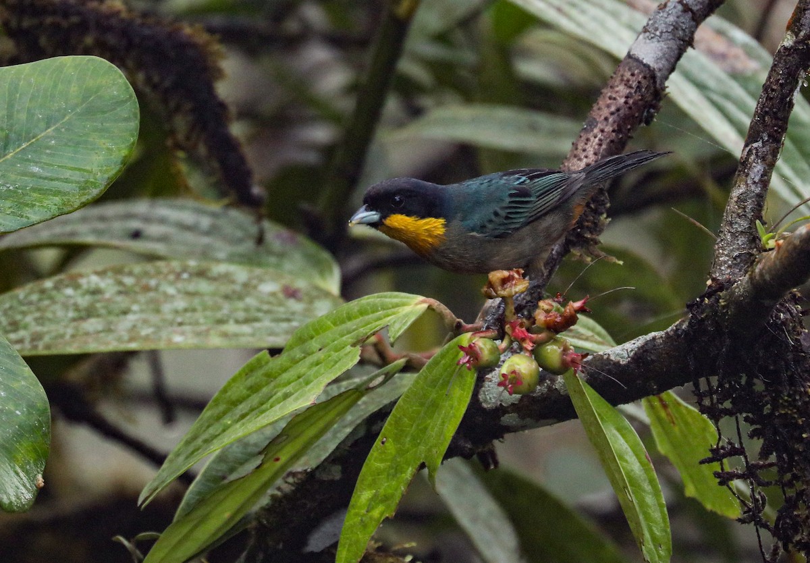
[INFO] the green leaf seen at [287, 378] estimated length: 0.12 meters
[INFO] range to the green leaf seen at [287, 378]: 0.41 meters
